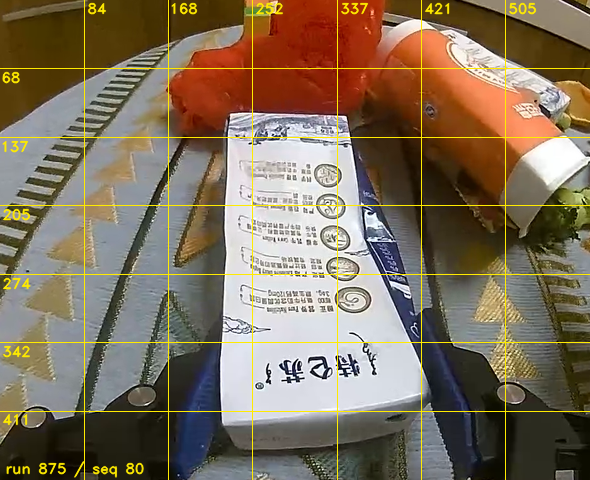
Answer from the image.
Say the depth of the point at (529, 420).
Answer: 2.5 in
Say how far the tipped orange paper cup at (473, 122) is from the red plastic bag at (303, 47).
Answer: 3.4 in
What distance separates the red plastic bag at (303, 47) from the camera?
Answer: 6.6 in
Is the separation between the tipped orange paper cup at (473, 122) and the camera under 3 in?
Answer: No
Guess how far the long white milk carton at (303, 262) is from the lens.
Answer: 4.8 in
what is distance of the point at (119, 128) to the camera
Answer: 8.7 in
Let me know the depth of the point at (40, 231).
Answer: 6.3 in
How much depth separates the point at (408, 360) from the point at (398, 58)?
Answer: 2.8 in
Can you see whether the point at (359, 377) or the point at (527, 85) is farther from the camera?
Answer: The point at (527, 85)
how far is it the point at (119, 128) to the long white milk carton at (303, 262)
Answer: 6.6 in
